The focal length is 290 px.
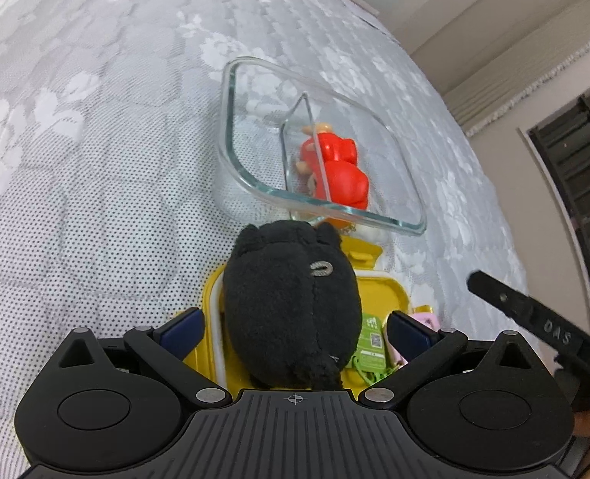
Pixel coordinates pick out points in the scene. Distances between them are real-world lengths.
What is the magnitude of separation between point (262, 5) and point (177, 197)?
17.96 inches

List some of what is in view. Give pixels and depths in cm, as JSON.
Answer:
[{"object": "yellow box", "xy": [378, 289], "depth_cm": 23.9}]

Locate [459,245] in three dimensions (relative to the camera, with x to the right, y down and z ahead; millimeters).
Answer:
(252, 9, 386)

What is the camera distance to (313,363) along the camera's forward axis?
103mm

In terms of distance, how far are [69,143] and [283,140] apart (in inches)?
7.17

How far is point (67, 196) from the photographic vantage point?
0.13 metres

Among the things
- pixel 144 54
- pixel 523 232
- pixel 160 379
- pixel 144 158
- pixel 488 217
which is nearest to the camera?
pixel 160 379

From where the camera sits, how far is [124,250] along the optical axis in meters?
0.14

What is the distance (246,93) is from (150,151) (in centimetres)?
12.8

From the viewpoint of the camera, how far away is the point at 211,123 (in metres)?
0.21

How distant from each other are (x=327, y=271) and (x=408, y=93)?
2.100ft

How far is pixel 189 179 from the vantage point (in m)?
0.18

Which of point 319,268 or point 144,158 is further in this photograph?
point 144,158

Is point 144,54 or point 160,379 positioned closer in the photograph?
point 160,379

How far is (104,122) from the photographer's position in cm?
15.5

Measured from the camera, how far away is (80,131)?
14.2 cm

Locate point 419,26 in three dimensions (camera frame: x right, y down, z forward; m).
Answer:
(0.647, -1.108, 1.069)

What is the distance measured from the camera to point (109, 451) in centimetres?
3.5
